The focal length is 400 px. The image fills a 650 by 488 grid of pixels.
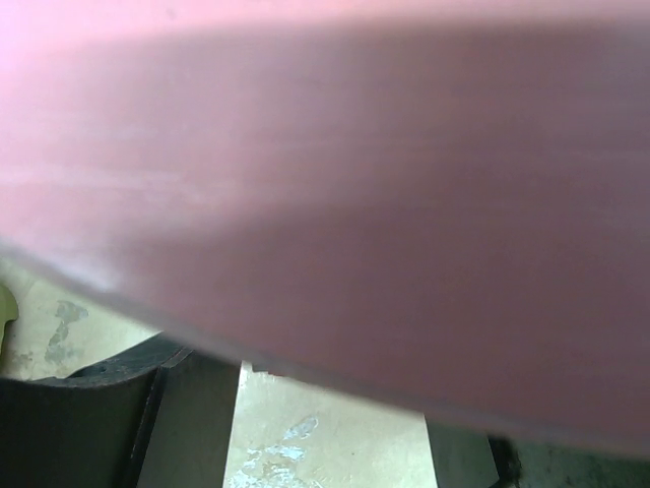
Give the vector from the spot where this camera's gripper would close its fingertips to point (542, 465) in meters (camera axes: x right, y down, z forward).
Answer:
(0.037, 0.018, -0.083)

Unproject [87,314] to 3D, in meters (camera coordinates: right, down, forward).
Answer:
(-0.233, 0.061, 0.375)

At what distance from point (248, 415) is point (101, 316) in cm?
16.9

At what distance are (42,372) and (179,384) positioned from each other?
365 millimetres

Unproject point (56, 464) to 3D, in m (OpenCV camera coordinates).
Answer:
(-0.038, 0.029, 0.054)

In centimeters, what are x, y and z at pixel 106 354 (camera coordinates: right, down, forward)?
(-20.8, 9.5, 36.3)

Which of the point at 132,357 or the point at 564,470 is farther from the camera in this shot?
the point at 132,357

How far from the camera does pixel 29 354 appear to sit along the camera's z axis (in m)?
0.364

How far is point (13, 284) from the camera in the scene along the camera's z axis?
385 millimetres

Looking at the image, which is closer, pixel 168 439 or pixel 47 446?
pixel 47 446

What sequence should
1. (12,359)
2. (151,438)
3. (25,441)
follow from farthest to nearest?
(12,359) → (151,438) → (25,441)

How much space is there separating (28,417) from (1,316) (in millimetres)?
401

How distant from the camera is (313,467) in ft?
1.087

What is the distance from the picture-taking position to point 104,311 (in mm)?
376

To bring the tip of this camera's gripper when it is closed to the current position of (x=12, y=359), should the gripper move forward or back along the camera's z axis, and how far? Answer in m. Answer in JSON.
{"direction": "forward", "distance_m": 0.213}

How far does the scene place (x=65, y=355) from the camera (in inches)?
14.29

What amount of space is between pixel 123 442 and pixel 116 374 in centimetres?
1.3

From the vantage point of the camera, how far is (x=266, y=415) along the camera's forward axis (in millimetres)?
345

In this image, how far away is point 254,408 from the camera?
346 mm

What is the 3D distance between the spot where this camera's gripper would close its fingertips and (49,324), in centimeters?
35.1

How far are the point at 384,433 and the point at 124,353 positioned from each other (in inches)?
11.70

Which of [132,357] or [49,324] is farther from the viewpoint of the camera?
[49,324]

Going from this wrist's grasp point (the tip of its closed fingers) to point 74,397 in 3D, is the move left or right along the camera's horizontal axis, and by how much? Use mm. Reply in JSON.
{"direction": "left", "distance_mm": 33}

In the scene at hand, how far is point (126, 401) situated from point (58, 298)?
0.391 meters

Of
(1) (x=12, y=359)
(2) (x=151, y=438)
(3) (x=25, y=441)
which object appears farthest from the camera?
(1) (x=12, y=359)

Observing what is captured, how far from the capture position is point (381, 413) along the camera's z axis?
13.54 inches

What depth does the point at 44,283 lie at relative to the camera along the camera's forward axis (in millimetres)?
386
